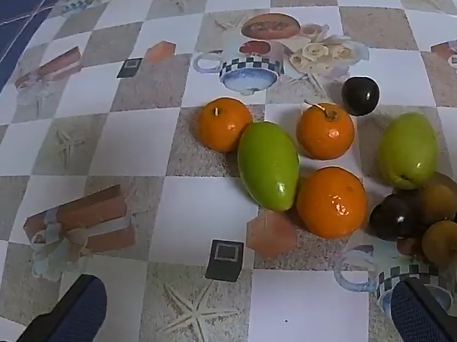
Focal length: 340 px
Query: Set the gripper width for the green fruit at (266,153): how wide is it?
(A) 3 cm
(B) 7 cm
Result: A
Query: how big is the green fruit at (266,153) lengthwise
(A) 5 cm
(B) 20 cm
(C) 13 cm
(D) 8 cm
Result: A
